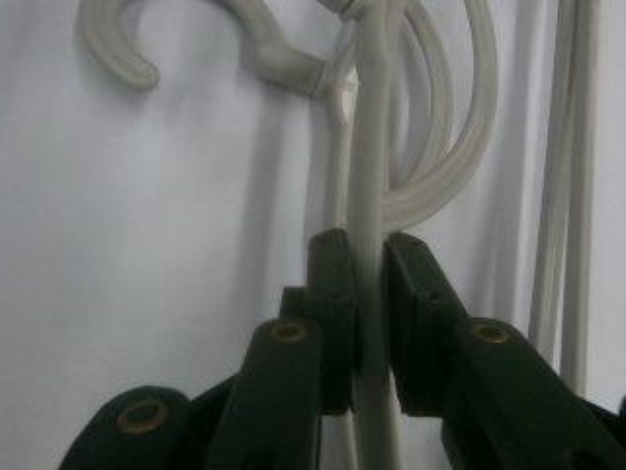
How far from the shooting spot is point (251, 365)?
0.203 feet

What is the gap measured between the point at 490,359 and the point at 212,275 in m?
0.097

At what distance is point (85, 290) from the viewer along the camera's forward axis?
0.126 m

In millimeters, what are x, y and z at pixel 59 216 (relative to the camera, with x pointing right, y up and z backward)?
(-75, 6, -128)

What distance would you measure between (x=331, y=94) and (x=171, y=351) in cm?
10.3

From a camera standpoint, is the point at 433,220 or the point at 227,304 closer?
the point at 227,304

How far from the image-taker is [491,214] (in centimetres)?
18.0

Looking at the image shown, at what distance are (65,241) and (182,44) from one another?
0.077 meters

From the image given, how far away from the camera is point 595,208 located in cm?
20.2

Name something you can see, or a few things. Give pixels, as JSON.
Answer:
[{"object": "hanger", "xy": [370, 196]}]

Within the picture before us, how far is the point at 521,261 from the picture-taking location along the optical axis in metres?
0.181

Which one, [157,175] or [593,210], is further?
[593,210]

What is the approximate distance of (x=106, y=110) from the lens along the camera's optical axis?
137mm

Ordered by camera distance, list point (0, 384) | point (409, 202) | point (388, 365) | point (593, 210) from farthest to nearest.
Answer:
point (593, 210), point (409, 202), point (0, 384), point (388, 365)

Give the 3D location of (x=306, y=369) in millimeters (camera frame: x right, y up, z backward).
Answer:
(-1, -19, -61)

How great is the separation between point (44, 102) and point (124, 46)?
31 millimetres

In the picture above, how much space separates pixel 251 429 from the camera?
5.1cm

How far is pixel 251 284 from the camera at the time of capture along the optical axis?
0.142 m
